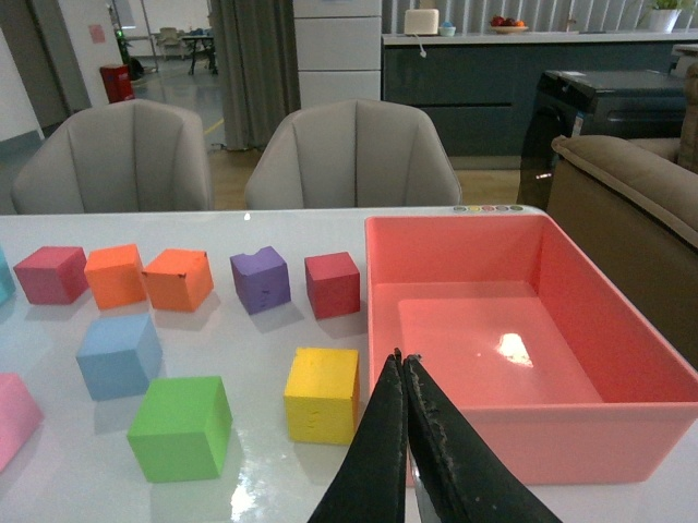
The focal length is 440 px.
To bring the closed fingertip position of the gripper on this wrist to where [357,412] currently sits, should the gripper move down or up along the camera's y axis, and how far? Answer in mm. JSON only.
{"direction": "down", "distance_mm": 112}

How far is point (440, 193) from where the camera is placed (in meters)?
0.97

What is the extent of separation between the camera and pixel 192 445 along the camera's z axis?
34.6 centimetres

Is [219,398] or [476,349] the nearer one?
[219,398]

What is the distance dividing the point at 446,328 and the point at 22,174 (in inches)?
41.92

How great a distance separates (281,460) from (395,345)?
0.617 feet

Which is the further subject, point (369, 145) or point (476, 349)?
point (369, 145)

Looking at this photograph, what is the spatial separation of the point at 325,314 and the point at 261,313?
0.09 meters

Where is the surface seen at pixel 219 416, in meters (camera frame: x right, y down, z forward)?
(-0.115, 0.133, 0.382)

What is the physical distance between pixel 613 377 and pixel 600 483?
0.10m

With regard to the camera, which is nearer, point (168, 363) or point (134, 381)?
point (134, 381)

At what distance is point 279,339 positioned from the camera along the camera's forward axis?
20.88 inches

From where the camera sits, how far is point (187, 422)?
344 mm

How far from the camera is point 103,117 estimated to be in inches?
42.12

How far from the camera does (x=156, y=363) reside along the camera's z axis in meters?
0.48

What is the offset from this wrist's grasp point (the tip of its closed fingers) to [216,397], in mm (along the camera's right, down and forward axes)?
(-122, 89, 270)

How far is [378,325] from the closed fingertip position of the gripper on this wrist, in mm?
449

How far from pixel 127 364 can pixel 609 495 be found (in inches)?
17.69

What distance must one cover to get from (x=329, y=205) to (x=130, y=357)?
27.61 inches

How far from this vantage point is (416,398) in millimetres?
82

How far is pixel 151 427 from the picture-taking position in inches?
13.32

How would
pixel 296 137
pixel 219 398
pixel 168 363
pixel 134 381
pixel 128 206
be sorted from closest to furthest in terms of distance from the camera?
pixel 219 398 < pixel 134 381 < pixel 168 363 < pixel 296 137 < pixel 128 206

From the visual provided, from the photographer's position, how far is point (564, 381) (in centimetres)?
45.5

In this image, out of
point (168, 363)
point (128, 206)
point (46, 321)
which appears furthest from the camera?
point (128, 206)

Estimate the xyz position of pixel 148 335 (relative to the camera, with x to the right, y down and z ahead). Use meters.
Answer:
(-0.215, 0.073, 0.462)

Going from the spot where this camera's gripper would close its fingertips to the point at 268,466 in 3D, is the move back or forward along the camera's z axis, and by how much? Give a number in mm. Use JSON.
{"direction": "forward", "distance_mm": 280}

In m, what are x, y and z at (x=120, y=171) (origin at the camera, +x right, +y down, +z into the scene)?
(-0.580, -0.241, 1.090)
